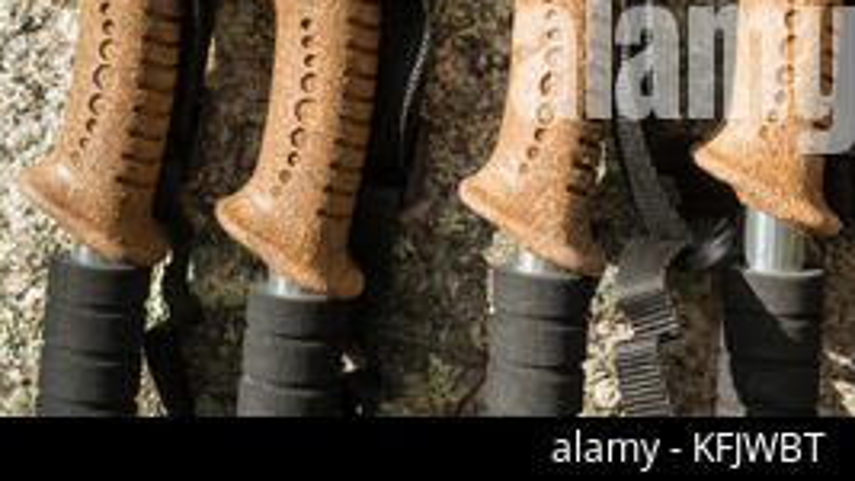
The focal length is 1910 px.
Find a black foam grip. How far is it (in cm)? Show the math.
Location: (91, 341)
Edges: (84, 415), (100, 267)
Apparent span = sqrt((100 - 84)**2 + (415 - 267)**2) = 149 px
True span ~ 4.4 cm
Distance = focal length * true span / apparent span = 1910 * 4.4 / 149 = 56.4 cm
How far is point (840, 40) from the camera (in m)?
0.557
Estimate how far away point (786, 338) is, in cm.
55.5
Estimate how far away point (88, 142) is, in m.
0.570
